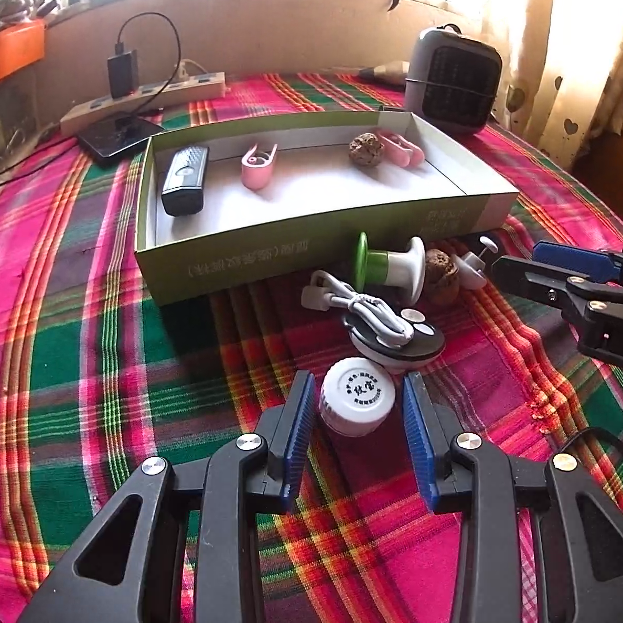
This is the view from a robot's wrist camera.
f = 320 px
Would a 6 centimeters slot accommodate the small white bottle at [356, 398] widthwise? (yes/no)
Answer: Yes
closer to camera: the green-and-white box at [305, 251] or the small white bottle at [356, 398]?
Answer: The small white bottle
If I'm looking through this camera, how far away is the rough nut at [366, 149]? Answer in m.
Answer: 0.235 meters
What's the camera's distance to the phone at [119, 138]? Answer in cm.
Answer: 23.4 centimeters
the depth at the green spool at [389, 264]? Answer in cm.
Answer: 15.1 centimeters
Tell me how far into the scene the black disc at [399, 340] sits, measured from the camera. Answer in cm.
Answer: 11.8 centimeters
